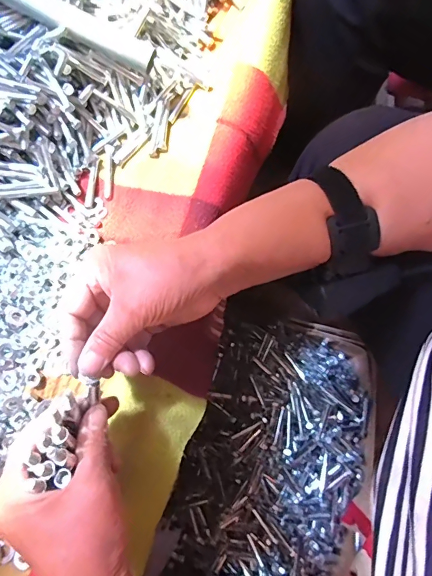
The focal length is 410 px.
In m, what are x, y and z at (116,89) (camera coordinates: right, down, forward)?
(-0.103, -0.204, 0.407)

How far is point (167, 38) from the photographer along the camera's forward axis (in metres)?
0.446

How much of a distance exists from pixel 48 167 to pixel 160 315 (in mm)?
208

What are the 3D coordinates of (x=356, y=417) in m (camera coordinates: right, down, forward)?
(0.203, 0.188, 0.608)

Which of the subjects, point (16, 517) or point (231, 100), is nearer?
point (16, 517)

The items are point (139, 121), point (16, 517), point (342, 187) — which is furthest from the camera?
point (139, 121)

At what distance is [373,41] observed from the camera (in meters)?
0.502

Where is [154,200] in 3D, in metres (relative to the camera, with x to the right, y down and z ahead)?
(-0.060, -0.086, 0.392)

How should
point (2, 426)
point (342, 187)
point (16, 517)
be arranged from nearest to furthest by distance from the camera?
1. point (16, 517)
2. point (342, 187)
3. point (2, 426)

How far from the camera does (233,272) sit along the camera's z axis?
0.910ft

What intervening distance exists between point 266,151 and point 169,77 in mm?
134

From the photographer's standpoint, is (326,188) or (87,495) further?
(326,188)

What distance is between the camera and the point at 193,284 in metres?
0.267

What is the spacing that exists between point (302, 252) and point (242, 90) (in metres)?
0.246

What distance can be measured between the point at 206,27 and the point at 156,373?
0.382 metres

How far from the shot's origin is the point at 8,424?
0.333 meters

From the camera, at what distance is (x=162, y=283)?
0.258 meters

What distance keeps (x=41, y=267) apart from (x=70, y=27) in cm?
22.4

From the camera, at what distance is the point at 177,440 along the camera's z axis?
34.9 centimetres

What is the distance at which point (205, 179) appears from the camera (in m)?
0.392

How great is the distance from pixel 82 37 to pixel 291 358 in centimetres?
49.3

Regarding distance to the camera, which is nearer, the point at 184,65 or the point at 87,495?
the point at 87,495

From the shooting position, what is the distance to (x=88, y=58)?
0.386 meters
